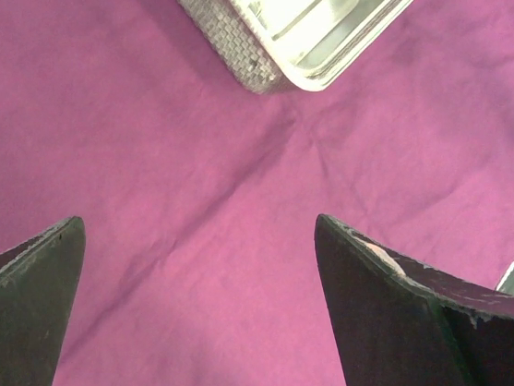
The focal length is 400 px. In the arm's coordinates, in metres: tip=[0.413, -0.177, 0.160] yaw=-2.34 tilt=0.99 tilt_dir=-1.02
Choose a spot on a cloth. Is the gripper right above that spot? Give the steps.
Cloth: at (26, 100)
Spot straight below the gripper: (126, 213)
Gap right in the picture: about -0.067 m
Gap up in the picture: about 0.075 m
Picture right, in the arm's axes = (cos(yaw), sin(yaw)) = (cos(-2.34), sin(-2.34)) = (-0.696, -0.718)
Picture up, in the arm's axes = (-sin(yaw), cos(yaw)) = (0.718, -0.696)
Move = gap right * picture right + gap up * picture up = -0.067 * (-0.696, -0.718) + 0.075 * (0.718, -0.696) = (0.100, -0.004) m
New position = tip + move = (0.413, -0.177) + (0.100, -0.004) = (0.513, -0.181) m
Distance to move = sqrt(0.100^2 + (-0.004)^2) = 0.100 m
Lined up (within 0.02 m)? 0.100 >= 0.02, so no
